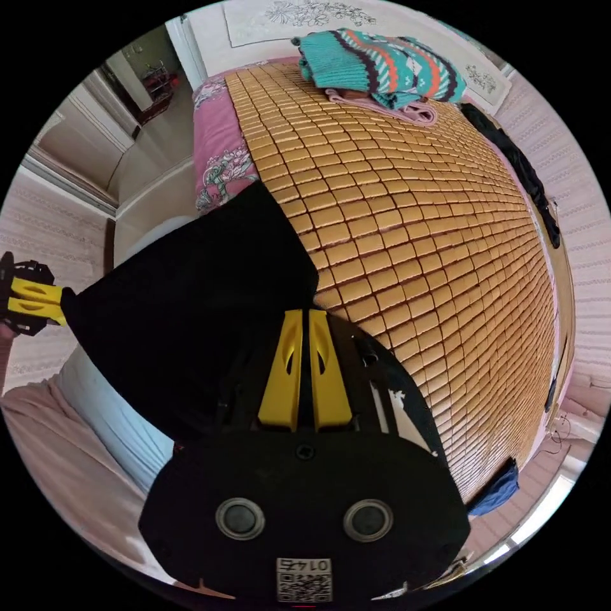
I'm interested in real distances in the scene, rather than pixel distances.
Q: Give me the direct distance from the spot at (200, 240) to the spot at (439, 310).
A: 0.309 metres
Q: How far into the scene is the spot at (200, 240), counting from the camera?
A: 0.179 metres
Q: From this vantage point, how far off is the spot at (368, 251)?
A: 0.191 metres
